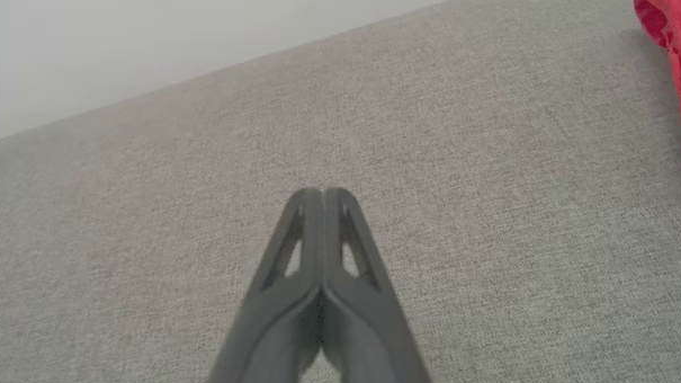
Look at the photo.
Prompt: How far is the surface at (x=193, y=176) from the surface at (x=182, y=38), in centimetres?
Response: 31 cm.

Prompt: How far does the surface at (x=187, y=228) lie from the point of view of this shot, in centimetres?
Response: 29 cm.

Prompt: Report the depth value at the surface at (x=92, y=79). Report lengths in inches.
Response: 23 in.

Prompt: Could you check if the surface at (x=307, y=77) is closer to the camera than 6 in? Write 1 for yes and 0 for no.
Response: 0

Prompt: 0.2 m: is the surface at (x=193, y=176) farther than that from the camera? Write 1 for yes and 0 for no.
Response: 1

